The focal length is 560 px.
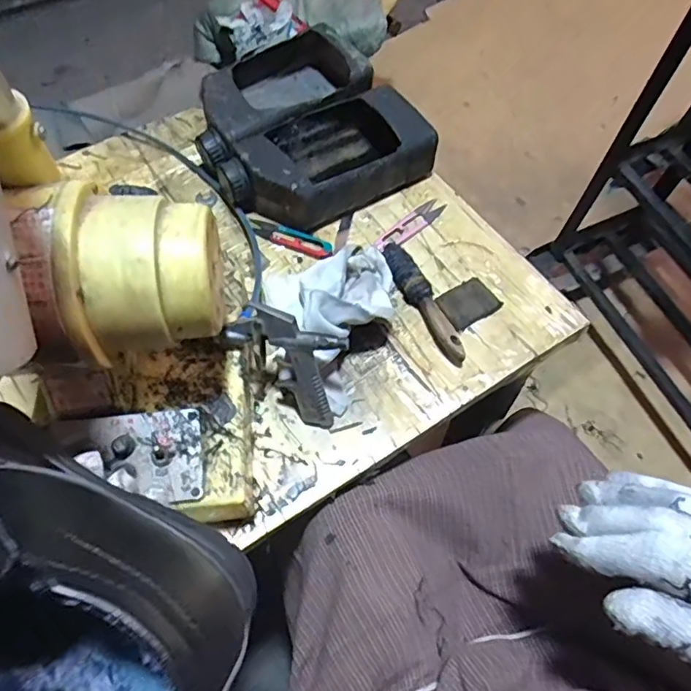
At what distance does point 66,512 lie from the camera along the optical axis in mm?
239

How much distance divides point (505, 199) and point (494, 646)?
1.058 m

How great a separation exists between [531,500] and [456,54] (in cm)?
123.0

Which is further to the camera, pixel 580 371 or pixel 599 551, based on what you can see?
pixel 580 371

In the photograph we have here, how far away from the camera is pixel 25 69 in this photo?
1.494 metres

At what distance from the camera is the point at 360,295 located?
52.0 centimetres

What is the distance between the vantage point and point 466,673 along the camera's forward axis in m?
0.412

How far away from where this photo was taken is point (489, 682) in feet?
1.309

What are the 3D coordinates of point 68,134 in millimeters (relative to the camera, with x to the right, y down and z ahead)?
(-641, -489, 1288)

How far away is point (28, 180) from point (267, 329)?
0.189 meters

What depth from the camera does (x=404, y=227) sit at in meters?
0.609

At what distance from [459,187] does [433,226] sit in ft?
2.358

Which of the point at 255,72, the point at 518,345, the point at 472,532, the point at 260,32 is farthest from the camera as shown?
the point at 260,32

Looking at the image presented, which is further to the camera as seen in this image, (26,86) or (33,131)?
(26,86)

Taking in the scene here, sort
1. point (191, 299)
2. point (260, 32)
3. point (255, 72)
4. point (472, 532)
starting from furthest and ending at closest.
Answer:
point (260, 32) → point (255, 72) → point (472, 532) → point (191, 299)

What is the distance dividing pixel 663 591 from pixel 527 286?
332 mm

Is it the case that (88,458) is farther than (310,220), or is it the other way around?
(310,220)

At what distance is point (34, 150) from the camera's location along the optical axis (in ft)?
1.075

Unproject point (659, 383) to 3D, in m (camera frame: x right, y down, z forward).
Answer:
(0.560, 0.067, 0.994)

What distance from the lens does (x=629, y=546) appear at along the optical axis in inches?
12.22

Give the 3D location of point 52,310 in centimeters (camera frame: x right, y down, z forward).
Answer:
(-16.9, -2.0, 32.1)

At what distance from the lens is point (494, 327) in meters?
0.550

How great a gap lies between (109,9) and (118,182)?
1395 millimetres
